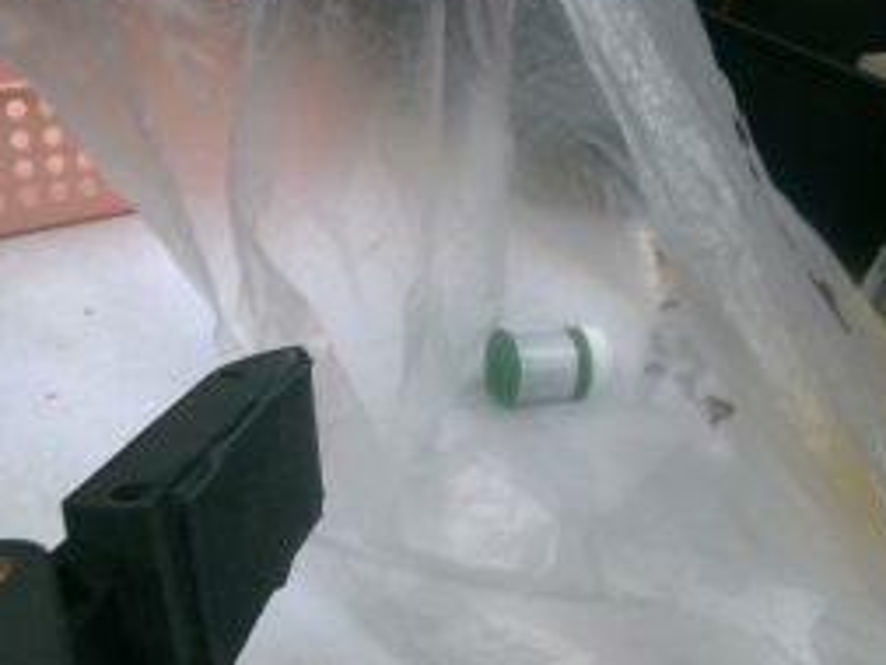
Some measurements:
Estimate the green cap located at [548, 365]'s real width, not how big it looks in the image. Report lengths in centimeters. About 3.5 cm.
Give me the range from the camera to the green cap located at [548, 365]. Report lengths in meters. About 0.372 m.
